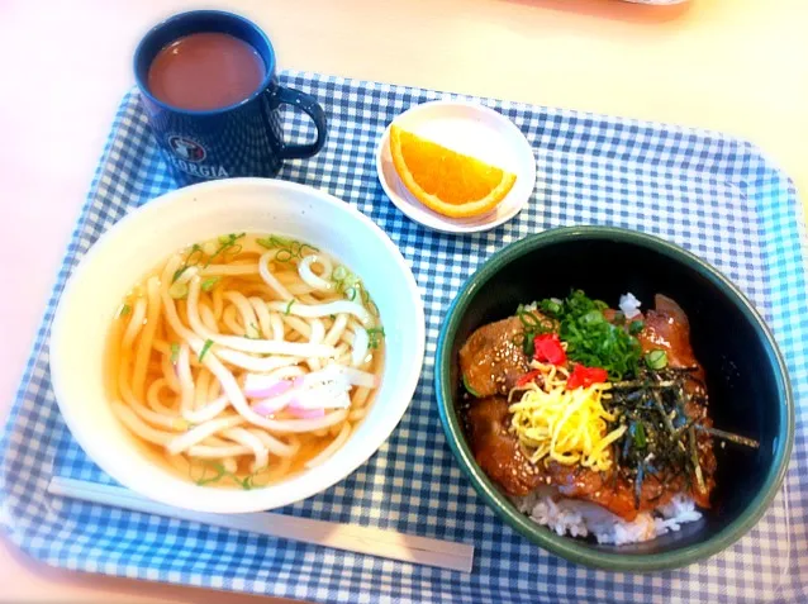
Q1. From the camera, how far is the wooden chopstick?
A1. Approximately 47.8 cm.

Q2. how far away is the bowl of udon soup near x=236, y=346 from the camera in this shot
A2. Approximately 49.3 cm.

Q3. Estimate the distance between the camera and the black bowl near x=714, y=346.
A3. Approximately 50.1 cm.

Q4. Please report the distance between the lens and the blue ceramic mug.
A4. Approximately 49.5 cm.

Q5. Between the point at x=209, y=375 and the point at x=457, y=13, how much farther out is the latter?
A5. Approximately 18.6 cm.

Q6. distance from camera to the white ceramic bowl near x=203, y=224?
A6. Approximately 49.6 cm.

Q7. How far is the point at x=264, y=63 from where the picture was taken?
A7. Approximately 51.2 cm.

